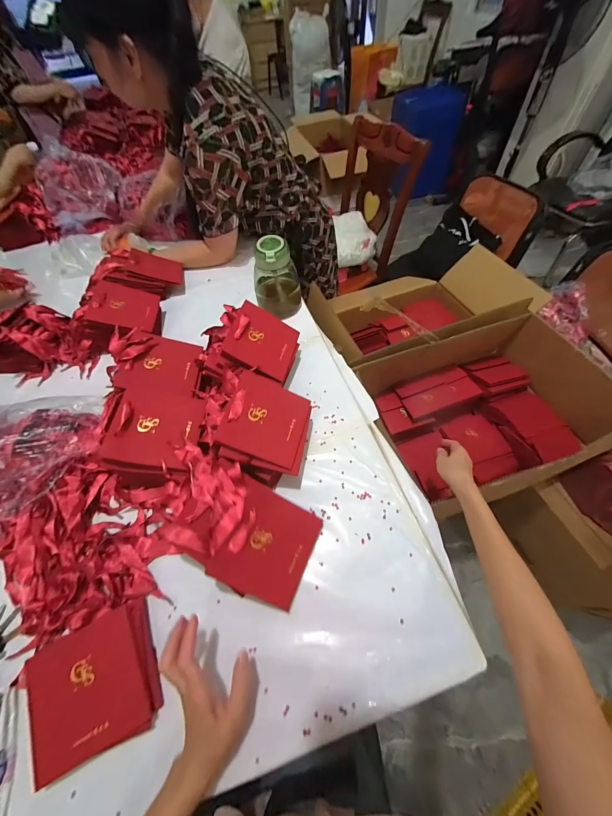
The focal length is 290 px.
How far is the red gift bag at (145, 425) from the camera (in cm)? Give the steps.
Edges: (102, 435), (199, 434)
Physical size ≈ 17.3 cm
Apparent size = √((199 - 102)² + (435 - 434)²) = 97 px
Distance = focal length × physical size / apparent size = 290 × 17.3 / 97 = 51.7 cm
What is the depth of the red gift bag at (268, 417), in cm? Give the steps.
Edges: (217, 426), (301, 460)
Physical size ≈ 16.2 cm
Apparent size = √((301 - 217)² + (460 - 426)²) = 91 px
Distance = focal length × physical size / apparent size = 290 × 16.2 / 91 = 51.6 cm
